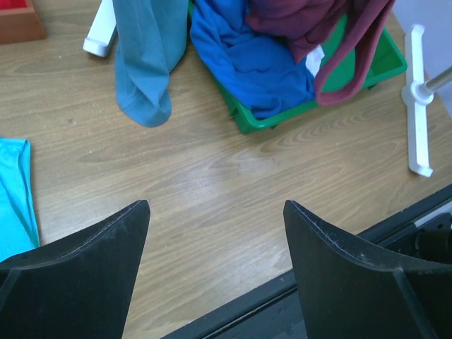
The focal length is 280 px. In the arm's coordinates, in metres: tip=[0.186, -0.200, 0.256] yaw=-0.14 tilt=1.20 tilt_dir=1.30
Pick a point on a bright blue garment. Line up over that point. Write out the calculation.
Bright blue garment: pixel (255, 66)
Going straight down, the gripper lands at: (167, 239)
Gap right in the image ≈ 0.116 m
Gap up in the image ≈ 0.267 m
Image right, in the arm's axes = (cos(yaw), sin(yaw)) = (cos(-0.14), sin(-0.14)) = (0.990, -0.140)
Image up, in the arm's axes = (-sin(yaw), cos(yaw)) = (0.140, 0.990)
Move = gap right · image right + gap up · image up = 0.116 · (0.990, -0.140) + 0.267 · (0.140, 0.990) = (0.152, 0.248) m
Target = tip + move = (0.186, -0.200) + (0.152, 0.248) = (0.338, 0.048) m
Distance to move = √(0.152² + 0.248²) = 0.291 m
Lined up to begin with (within 0.02 m)? 0.291 ≥ 0.02, so no
